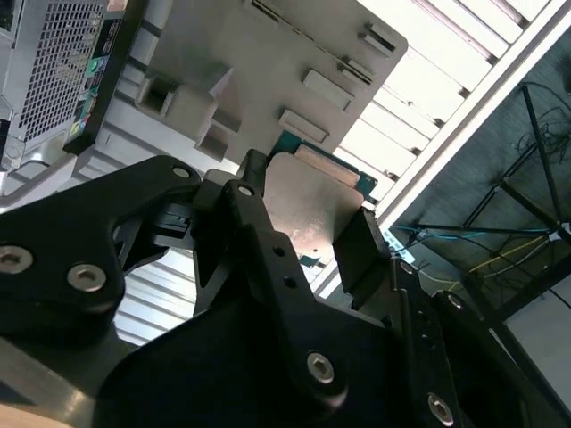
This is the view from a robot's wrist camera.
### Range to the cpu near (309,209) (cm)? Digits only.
14.5

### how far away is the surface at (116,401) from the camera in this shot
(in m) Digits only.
0.051

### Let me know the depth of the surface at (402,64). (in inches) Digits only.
14.5

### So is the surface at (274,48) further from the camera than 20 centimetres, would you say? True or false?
True.

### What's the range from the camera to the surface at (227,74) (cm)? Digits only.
35.1

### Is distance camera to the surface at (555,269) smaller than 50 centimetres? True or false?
False.

